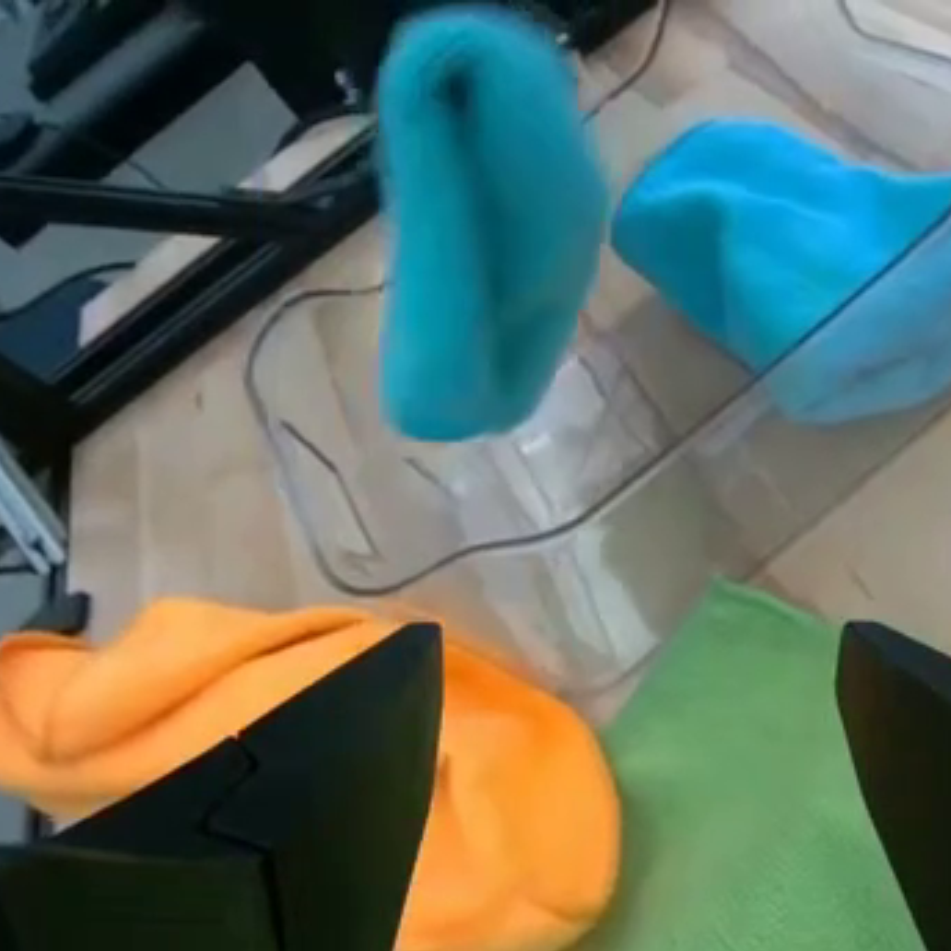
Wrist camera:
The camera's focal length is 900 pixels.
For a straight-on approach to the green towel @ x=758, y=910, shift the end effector 3.2cm to the right and 9.9cm down.
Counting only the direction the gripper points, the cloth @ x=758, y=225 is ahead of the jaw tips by 23.2cm.
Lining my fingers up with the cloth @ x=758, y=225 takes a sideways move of 5.5cm to the right.
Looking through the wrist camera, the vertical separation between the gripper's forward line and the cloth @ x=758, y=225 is 3.8cm up.
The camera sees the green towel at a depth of 19.9cm.
